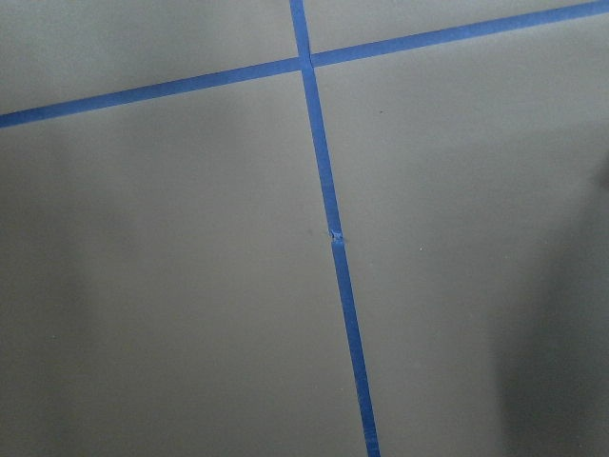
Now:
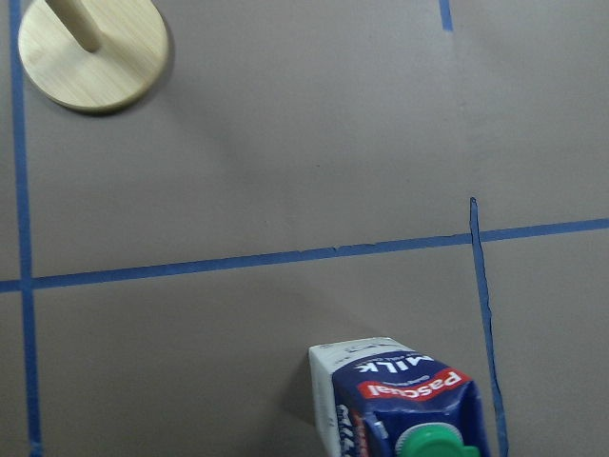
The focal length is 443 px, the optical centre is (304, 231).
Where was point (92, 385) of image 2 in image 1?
[390, 169]
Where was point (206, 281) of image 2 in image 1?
[511, 39]
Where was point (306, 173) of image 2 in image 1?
out of view
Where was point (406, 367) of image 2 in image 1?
out of view
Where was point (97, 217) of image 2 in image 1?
out of view
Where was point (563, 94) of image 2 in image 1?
out of view
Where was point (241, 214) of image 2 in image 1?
out of view
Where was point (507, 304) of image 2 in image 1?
out of view
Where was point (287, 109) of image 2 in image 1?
out of view
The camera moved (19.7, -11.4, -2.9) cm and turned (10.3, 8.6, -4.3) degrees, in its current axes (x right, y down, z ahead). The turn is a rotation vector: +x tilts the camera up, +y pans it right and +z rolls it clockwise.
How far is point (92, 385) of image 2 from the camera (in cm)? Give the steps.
In image 1: (390, 169)
Lens distortion: small
Without the rotation = (390, 169) rotated by (-10.3, -8.6, 4.3) degrees = (323, 253)
Parallax in x = 323 - 92 = 231 px
Pixels from centre = 323 - 304 = 19 px
Depth = (focal length * move right - pixels from centre * move ahead) / parallax = (443 * 19.7 - 19 * (-2.9)) / 231 = (8727.1 - (-55.1)) / 231 = 8782.2 / 231 = 38.0 cm
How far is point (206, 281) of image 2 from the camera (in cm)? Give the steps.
In image 1: (511, 39)
Lens distortion: small
Without the rotation = (511, 39) rotated by (-10.3, -8.6, 4.3) degrees = (435, 147)
Parallax in x = 435 - 206 = 229 px
Pixels from centre = 435 - 304 = 131 px
Depth = (focal length * move right - pixels from centre * move ahead) / parallax = (443 * 19.7 - 131 * (-2.9)) / 229 = (8727.1 - (-379.9)) / 229 = 9107 / 229 = 39.8 cm
